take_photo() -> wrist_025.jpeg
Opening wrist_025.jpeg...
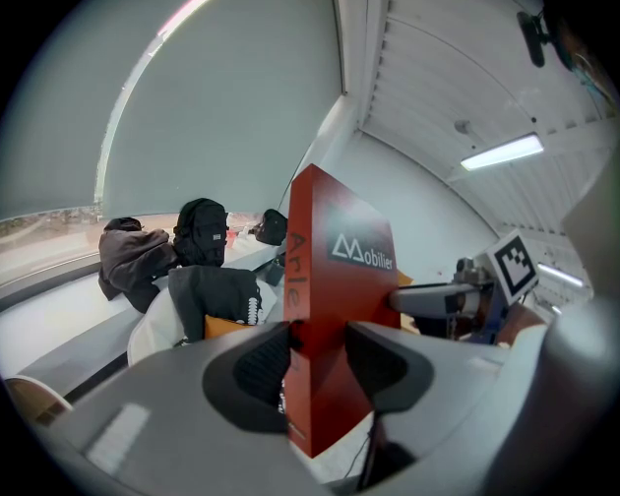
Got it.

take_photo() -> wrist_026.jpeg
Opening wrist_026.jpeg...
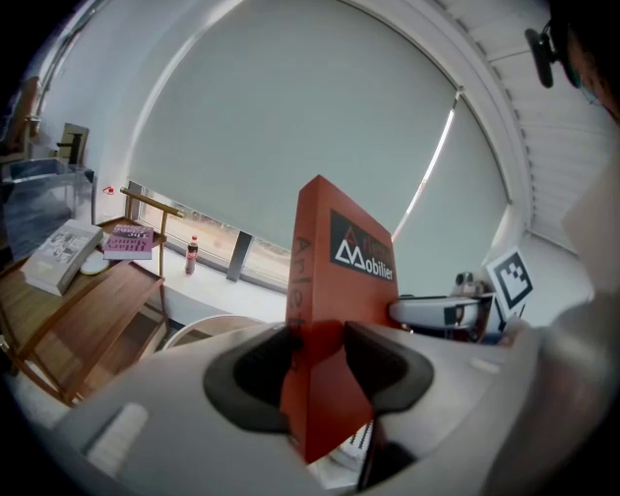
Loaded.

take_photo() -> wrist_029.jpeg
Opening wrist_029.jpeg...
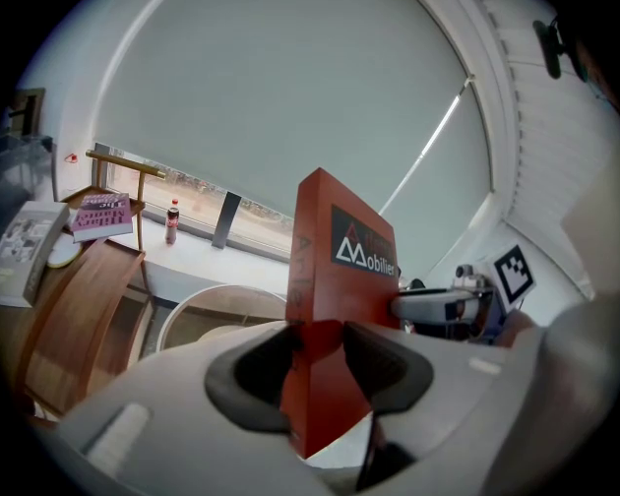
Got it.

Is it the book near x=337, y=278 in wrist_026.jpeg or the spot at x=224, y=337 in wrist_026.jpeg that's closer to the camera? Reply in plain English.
The spot at x=224, y=337 in wrist_026.jpeg.
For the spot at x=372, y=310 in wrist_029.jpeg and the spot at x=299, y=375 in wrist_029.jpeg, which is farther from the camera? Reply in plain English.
I think the spot at x=372, y=310 in wrist_029.jpeg.
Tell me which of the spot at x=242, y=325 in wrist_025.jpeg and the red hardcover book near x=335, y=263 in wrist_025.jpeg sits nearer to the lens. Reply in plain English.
It looks like the red hardcover book near x=335, y=263 in wrist_025.jpeg is nearer.
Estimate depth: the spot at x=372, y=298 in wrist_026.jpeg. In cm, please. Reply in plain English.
Around 14.2 centimetres.
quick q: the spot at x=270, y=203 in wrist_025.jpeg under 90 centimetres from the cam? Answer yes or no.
No
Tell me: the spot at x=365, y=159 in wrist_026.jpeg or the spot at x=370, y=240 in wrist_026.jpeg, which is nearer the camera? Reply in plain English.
The spot at x=370, y=240 in wrist_026.jpeg is closer.
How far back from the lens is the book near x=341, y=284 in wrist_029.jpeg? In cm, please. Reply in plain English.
Somewhere near 10.9 centimetres.
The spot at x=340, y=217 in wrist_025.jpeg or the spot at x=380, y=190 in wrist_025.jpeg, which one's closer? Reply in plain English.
Going with the spot at x=340, y=217 in wrist_025.jpeg.
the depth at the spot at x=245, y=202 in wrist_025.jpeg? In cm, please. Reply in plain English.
123.4 centimetres.
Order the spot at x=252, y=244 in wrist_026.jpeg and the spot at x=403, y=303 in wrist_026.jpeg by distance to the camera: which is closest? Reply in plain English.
the spot at x=403, y=303 in wrist_026.jpeg
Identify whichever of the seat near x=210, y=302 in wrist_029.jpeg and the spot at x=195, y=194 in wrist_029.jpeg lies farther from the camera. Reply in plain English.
That would be the spot at x=195, y=194 in wrist_029.jpeg.
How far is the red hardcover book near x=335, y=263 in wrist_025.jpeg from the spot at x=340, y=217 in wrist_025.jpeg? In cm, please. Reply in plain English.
Roughly 4.0 centimetres.
